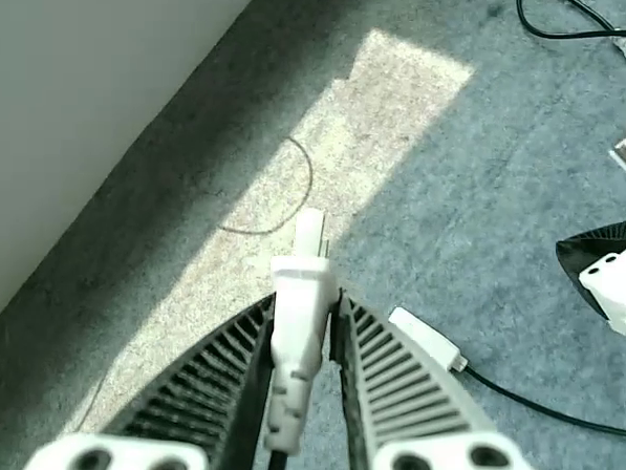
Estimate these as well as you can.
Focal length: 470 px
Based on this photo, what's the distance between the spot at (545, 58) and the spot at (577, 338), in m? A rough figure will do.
Around 0.22 m.
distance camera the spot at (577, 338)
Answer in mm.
Around 310 mm.
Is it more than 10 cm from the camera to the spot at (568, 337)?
Yes.
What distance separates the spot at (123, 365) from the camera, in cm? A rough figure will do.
Around 41 cm.
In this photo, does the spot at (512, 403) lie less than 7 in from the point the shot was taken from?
No.
